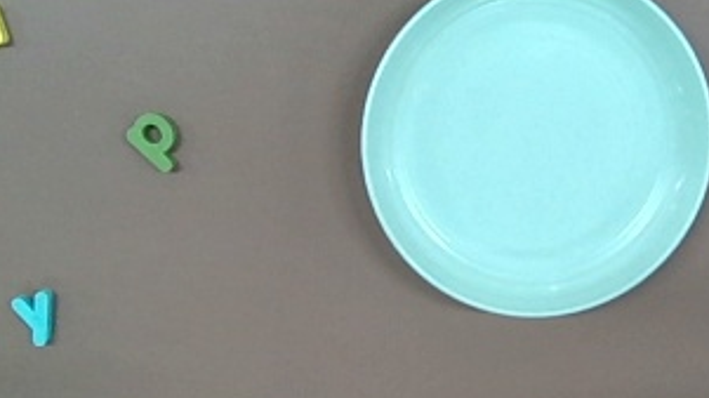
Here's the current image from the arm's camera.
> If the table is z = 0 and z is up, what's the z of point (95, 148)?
0 millimetres
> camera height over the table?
539 millimetres
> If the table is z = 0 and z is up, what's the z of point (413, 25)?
23 millimetres
